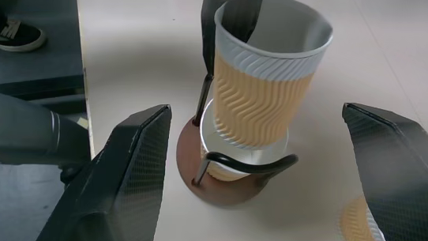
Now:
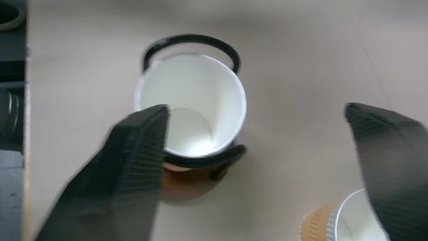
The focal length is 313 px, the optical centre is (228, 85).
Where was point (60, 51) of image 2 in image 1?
[109, 74]
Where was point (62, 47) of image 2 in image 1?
[110, 69]
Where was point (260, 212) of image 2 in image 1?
[301, 210]
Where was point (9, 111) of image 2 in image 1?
[53, 128]
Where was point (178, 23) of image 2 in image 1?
hidden
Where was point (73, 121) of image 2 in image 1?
hidden
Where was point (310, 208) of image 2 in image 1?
[346, 205]
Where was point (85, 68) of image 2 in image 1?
[132, 87]
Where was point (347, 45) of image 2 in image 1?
[366, 51]
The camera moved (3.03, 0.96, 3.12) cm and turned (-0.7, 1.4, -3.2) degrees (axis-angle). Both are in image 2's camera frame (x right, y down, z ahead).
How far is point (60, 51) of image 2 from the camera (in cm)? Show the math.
Same point in image 1: (109, 74)
Lens distortion: small
Corrected for the turn = (109, 74) rotated by (0.7, -1.4, 3.2) degrees = (101, 63)
Shift in x = 101 − 60 = 41 px
Pixels from centre = 101 − 228 = -127 px
Depth = (focal length × move right − pixels from centre × move ahead) ÷ shift = (313 × 3.03 − (-127) × 3.12) ÷ 41 = (948.39 − (-396.24)) ÷ 41 = 1344.63 ÷ 41 = 32.8 cm
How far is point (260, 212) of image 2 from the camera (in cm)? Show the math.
Same point in image 1: (301, 210)
Lens distortion: small
Corrected for the turn = (301, 210) rotated by (0.7, -1.4, 3.2) degrees = (286, 209)
Shift in x = 286 − 260 = 26 px
Pixels from centre = 286 − 228 = 58 px
Depth = (focal length × move right − pixels from centre × move ahead) ÷ shift = (313 × 3.03 − 58 × 3.12) ÷ 26 = (948.39 − 180.96) ÷ 26 = 767.43 ÷ 26 = 29.5 cm
